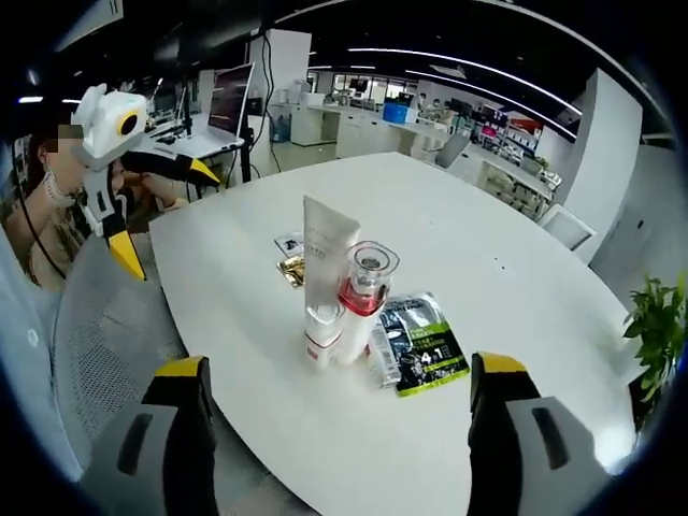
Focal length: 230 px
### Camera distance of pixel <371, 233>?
Estimated at 48.6cm.

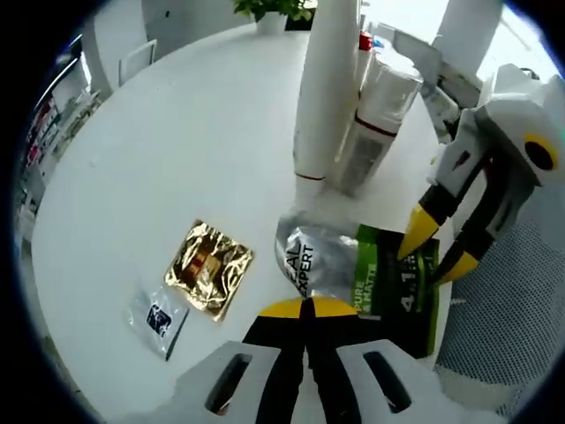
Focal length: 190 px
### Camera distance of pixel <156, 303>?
Estimated at 11.2cm.

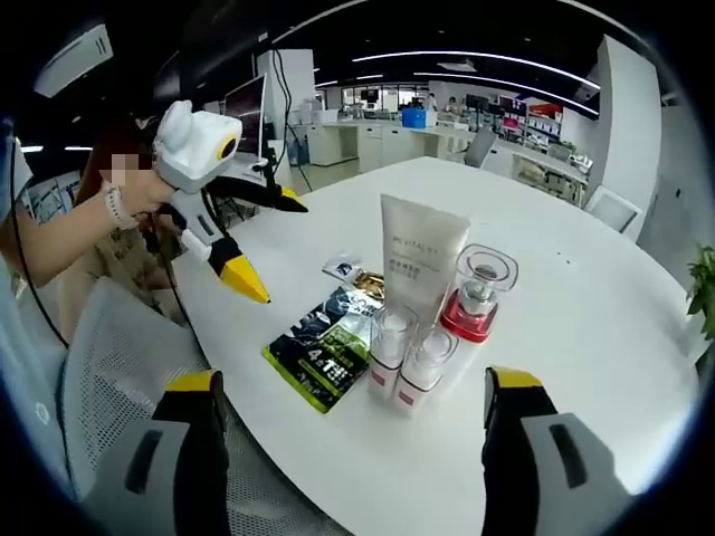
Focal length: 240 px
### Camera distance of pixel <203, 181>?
Estimated at 17.3cm.

